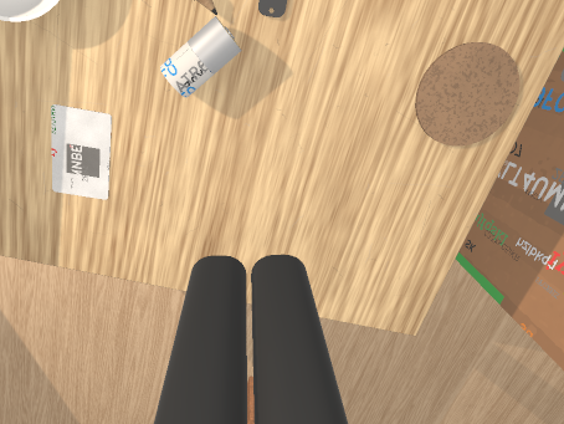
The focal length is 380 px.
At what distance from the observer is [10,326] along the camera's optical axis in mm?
1479

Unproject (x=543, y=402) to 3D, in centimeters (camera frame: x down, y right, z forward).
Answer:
(87.4, 120.1, 189.1)

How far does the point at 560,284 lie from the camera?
538 mm

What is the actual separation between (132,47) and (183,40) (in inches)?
1.75

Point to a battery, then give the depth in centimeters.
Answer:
(200, 57), 28.6 centimeters

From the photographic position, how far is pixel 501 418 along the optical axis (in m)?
1.92

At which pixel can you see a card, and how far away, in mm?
(81, 152), 339 mm

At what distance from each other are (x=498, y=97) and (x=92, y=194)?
15.42 inches

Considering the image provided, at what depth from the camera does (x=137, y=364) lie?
1.61 m

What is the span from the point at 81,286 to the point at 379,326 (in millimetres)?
1338

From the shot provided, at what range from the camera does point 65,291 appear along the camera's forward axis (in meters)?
1.43

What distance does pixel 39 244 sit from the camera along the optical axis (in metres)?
0.38

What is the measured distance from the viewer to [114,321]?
1.51 meters

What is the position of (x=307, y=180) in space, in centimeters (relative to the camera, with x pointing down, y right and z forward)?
(-3.2, 2.4, 37.2)

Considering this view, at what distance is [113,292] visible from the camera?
4.770 feet

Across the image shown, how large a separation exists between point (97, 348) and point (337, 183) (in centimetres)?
157.4

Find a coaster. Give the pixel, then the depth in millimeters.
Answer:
[467, 93], 347 millimeters
